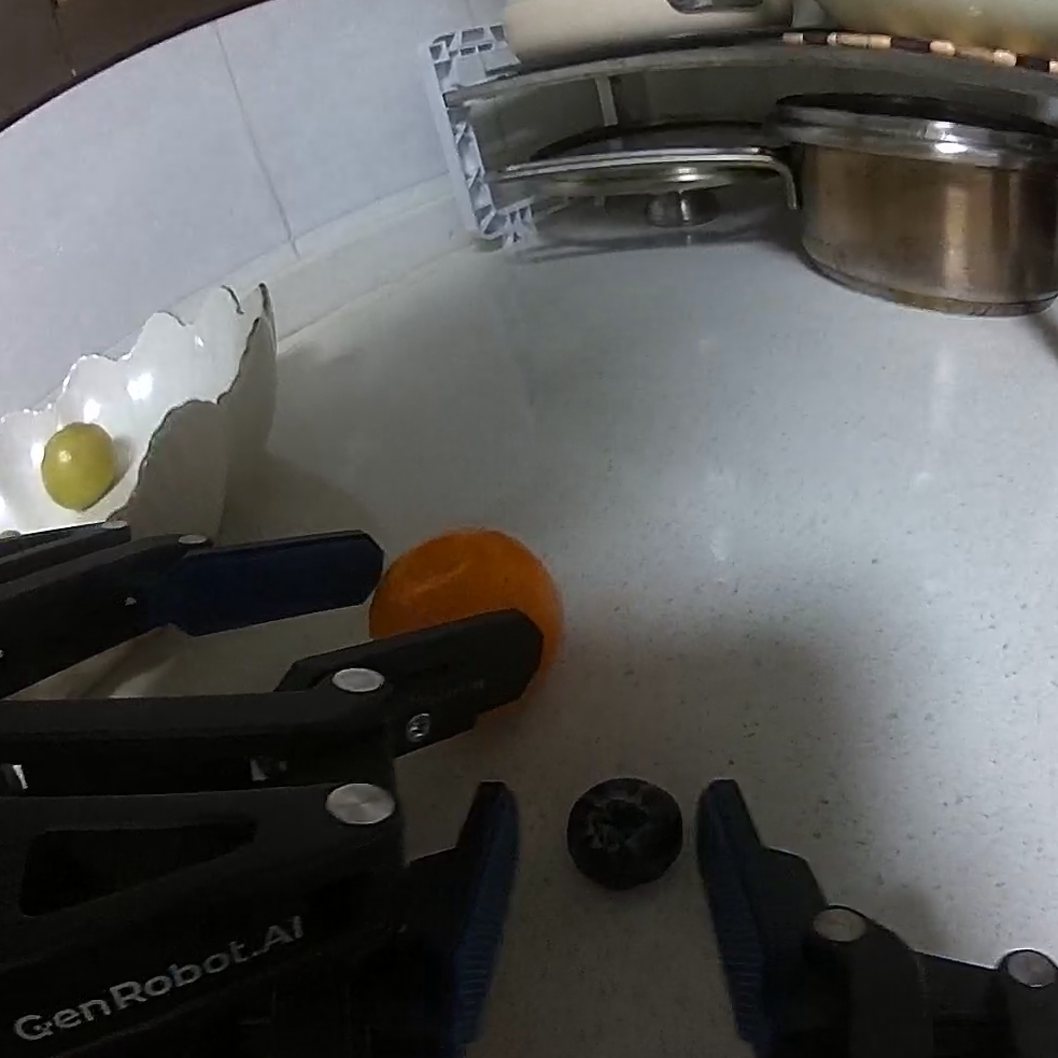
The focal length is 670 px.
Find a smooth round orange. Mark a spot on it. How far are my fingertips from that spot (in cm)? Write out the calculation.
Where the fingertips would meet: at (611, 803), depth ≈ 12.9 cm
Smooth round orange: at (449, 577), depth ≈ 14.1 cm
Ahead = object depth - fingertip depth = 14.1 - 12.9 = 1.2 cm
Right of the fingertips ≈ -3.5 cm
Down from the fingertips ≈ -4.6 cm
Distance = √(ahead² + right² + down²) = √(1.2² + (-3.5)² + (-4.6)²) = 5.9 cm
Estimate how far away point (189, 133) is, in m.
0.272
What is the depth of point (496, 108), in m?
0.372
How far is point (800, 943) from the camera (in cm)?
7.0
